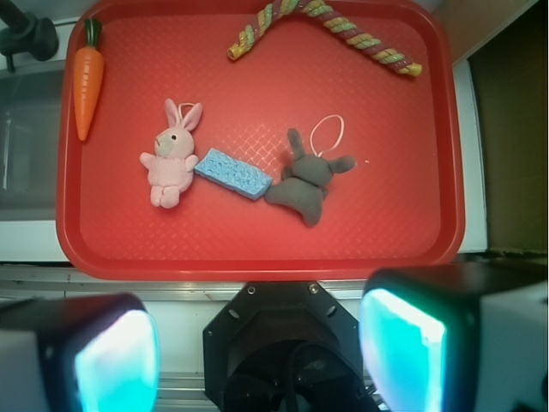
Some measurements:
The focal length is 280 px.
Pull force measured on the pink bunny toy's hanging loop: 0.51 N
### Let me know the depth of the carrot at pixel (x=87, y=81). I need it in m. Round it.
roughly 0.30 metres

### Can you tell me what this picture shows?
A red tray holds a toy carrot, a twisted rope, a blue sponge, a pink bunny toy and a grey plush toy, with a gripper's glowing fingers at the bottom of the view.

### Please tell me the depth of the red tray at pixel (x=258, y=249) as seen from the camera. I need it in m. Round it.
roughly 0.30 metres

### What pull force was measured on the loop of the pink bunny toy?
The measured pull force was 0.51 N.

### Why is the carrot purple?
It's orange, not purple.

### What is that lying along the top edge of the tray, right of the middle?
It is a twisted, multicoloured rope.

